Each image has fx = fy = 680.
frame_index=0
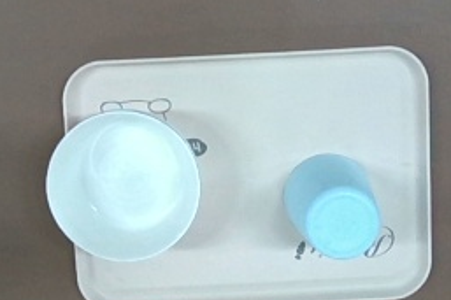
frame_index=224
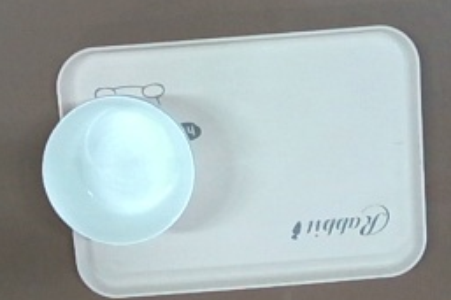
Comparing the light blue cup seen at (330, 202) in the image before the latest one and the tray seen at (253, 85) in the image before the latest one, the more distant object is the tray.
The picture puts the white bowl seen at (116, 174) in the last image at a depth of 57.4cm.
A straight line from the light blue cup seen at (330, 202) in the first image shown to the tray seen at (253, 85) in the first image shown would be 12.8cm long.
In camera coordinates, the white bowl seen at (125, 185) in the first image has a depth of 56.8cm.
